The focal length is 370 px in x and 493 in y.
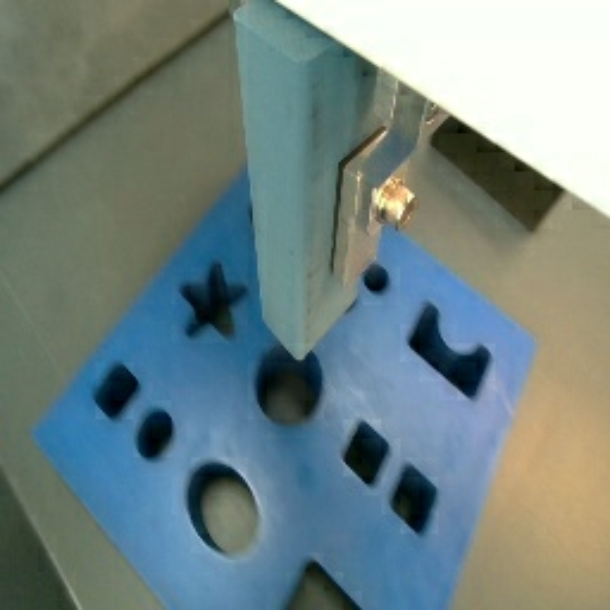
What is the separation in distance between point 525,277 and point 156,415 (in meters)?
0.31

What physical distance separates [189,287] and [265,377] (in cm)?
7.1

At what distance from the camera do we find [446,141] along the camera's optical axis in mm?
363

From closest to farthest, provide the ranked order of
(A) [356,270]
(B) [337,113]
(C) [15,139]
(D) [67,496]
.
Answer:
(B) [337,113]
(A) [356,270]
(D) [67,496]
(C) [15,139]

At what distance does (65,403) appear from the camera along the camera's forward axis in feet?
0.73

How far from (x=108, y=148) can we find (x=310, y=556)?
0.33m

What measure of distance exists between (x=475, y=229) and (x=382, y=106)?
268 mm

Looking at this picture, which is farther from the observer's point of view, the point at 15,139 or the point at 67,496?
the point at 15,139

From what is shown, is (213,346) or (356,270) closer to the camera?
(356,270)

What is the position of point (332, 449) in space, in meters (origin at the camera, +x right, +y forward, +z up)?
(0.020, 0.219, -0.062)

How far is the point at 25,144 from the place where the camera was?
1.096ft

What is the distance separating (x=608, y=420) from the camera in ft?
0.94

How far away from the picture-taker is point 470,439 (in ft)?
0.74

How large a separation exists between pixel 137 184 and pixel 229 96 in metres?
0.12

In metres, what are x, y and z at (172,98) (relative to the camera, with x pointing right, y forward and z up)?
(-0.129, 0.382, 0.161)

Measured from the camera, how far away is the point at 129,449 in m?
0.21

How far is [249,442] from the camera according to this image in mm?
219

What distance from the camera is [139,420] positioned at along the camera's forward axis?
0.22 m

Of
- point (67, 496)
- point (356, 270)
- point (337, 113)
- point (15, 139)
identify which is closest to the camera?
point (337, 113)

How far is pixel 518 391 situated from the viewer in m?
0.24

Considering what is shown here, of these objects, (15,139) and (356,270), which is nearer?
(356,270)

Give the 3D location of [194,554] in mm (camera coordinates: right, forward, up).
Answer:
(-55, 197, -98)

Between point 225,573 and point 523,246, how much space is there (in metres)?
0.32
